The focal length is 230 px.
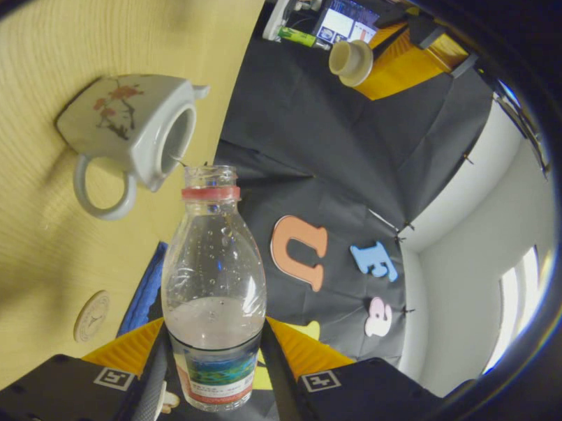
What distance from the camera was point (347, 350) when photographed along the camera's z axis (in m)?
0.790

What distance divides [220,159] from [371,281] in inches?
43.39

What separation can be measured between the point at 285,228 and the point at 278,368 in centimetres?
89.2

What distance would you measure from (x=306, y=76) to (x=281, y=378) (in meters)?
1.264

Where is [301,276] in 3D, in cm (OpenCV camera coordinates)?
(9.3, 30.0, 88.2)

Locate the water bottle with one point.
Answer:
(213, 293)

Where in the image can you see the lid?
[351,62]

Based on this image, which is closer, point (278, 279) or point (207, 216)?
point (207, 216)

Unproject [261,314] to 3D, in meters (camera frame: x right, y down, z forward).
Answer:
(-0.008, 0.063, 0.109)

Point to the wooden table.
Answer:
[2,245]

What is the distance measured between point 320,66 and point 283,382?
1277 millimetres

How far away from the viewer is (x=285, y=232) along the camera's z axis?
96.1 centimetres

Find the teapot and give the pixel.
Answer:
[128, 133]

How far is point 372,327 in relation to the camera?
95.5 centimetres

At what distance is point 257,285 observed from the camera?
10.7 centimetres

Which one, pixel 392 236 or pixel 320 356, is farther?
pixel 392 236

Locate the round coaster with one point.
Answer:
[92,316]

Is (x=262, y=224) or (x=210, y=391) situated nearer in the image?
(x=210, y=391)

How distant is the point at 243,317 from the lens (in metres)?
0.098

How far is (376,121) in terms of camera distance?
1.194 m

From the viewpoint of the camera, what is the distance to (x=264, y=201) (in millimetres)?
994

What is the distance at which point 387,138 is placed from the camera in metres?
1.285

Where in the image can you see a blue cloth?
(142, 293)
